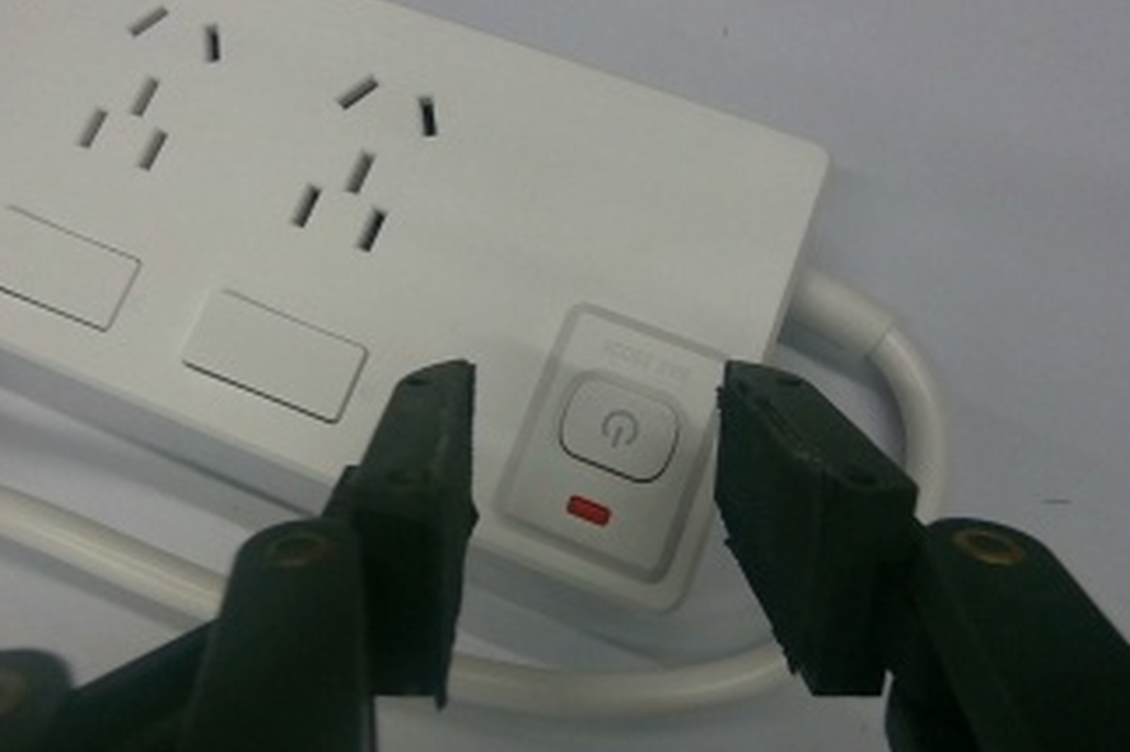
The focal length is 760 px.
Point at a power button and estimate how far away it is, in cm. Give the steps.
Position in the image: (620, 428)
Endpoints: (568, 410), (673, 449)
Span in the image = √((673 - 568)² + (449 - 410)²) = 112 px
Real span ≈ 1.7 cm
Depth = focal length · real span / span in the image = 760 · 1.7 / 112 = 11.5 cm
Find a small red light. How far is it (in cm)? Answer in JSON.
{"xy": [585, 508], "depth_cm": 11.8}
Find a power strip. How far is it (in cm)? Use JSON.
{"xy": [190, 187], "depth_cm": 13.4}
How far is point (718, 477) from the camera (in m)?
0.117
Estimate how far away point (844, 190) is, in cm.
15.3
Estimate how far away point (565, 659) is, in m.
0.138
